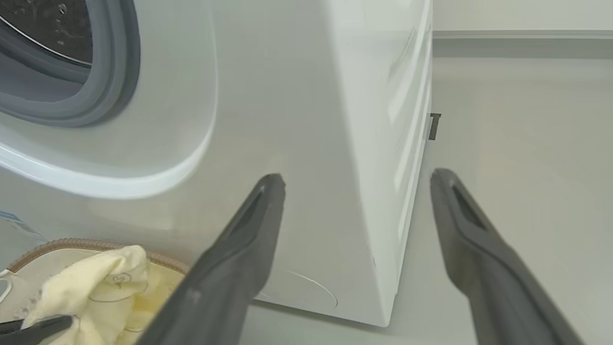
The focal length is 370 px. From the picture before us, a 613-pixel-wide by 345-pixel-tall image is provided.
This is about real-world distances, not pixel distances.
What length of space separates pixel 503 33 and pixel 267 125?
681mm

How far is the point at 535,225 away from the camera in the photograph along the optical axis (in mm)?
506

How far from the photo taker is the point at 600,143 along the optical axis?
56.9 cm

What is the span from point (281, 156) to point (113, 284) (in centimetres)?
23.3

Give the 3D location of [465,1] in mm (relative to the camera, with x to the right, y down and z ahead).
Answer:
(315, -339, 665)

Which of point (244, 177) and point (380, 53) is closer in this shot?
point (380, 53)

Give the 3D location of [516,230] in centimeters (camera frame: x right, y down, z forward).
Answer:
(30.5, 8.7, 50.7)

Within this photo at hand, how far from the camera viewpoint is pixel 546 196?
532mm

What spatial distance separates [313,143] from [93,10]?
0.16 metres

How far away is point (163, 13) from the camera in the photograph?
0.23 m

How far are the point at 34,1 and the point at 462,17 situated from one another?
2.264 feet

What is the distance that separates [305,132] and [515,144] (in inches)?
20.94

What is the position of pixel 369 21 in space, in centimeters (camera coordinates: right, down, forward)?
(3.9, -9.4, 21.8)

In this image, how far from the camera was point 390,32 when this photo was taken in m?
0.28

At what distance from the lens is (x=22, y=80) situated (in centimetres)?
38.5

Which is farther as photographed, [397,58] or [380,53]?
[397,58]

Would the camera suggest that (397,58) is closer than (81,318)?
Yes

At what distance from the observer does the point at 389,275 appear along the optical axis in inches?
15.45

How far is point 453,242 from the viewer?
0.261 feet

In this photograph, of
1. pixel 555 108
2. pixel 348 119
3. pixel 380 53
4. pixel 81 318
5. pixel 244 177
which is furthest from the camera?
pixel 555 108

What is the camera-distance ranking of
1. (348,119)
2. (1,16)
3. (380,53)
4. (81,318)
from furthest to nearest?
(1,16), (81,318), (380,53), (348,119)

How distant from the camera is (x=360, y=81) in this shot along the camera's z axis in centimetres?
22.0

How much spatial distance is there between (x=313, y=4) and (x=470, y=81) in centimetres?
69.7
